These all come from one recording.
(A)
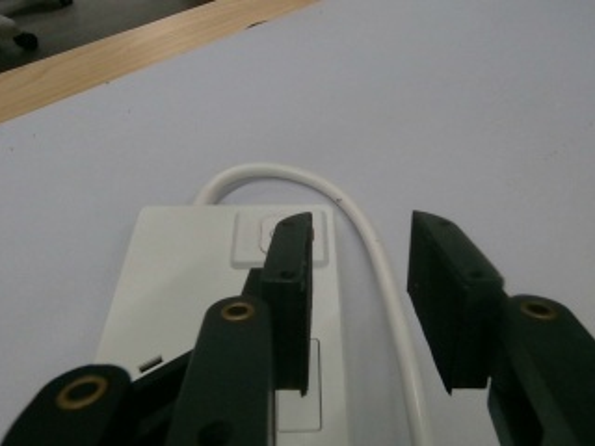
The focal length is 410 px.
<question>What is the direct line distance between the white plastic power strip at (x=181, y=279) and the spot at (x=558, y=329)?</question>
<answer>12.7 centimeters</answer>
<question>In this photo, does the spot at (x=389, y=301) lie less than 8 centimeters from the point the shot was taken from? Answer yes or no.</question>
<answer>no</answer>
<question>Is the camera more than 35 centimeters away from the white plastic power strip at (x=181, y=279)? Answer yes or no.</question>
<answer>no</answer>
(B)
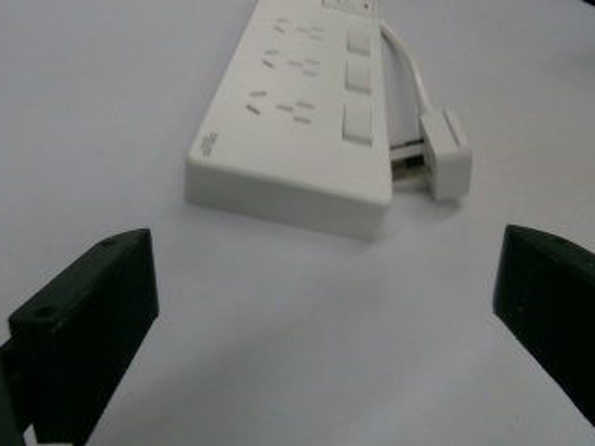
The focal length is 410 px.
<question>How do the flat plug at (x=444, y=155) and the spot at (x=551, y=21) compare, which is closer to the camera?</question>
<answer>the flat plug at (x=444, y=155)</answer>
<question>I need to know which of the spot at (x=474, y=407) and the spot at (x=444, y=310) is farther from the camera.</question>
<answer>the spot at (x=444, y=310)</answer>
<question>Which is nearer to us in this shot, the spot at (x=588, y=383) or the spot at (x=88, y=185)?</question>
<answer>the spot at (x=588, y=383)</answer>
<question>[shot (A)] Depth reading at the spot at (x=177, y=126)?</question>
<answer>24.8 centimeters</answer>
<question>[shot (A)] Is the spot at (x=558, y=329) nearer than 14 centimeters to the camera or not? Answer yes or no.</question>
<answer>yes</answer>
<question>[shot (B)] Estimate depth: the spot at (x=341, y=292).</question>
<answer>16.1 centimeters</answer>
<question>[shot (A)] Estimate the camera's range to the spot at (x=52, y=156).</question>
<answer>23.3 centimeters</answer>
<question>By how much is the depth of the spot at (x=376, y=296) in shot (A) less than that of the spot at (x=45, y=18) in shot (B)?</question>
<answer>7.2 centimeters</answer>
